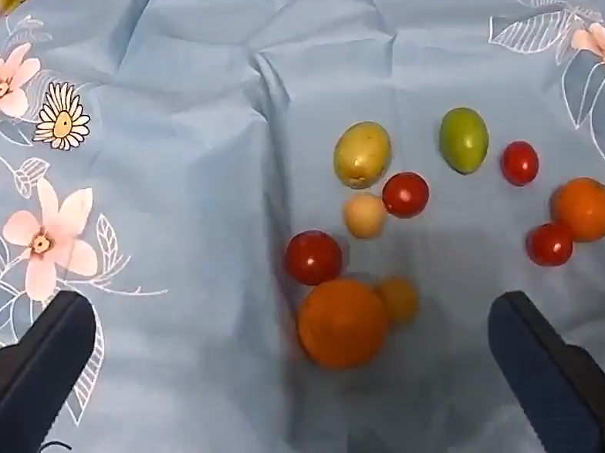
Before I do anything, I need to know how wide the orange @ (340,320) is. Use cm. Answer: 4.5 centimeters
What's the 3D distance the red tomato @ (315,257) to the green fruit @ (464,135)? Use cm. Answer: 12.7 centimeters
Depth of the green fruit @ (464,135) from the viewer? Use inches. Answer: 11.6 inches
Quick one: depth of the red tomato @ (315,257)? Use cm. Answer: 25.3 centimeters
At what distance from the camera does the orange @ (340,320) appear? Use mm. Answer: 215 millimeters
